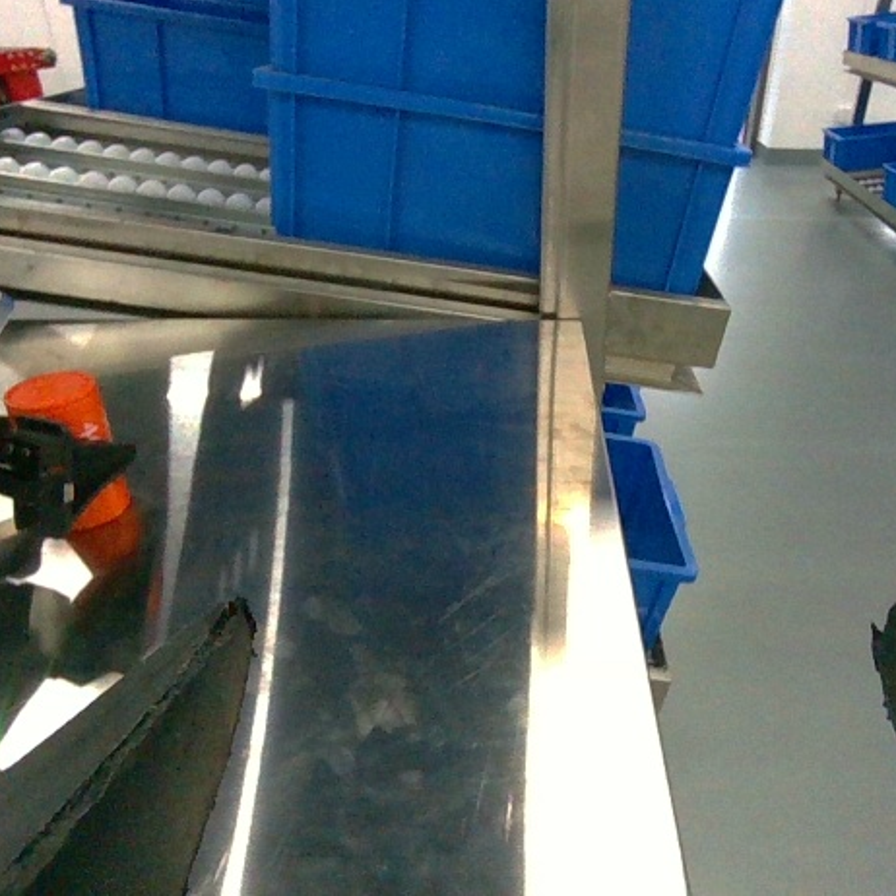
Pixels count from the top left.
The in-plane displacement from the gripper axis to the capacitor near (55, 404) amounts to 25 cm left and 12 cm down.
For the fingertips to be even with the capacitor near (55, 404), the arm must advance 29 cm.
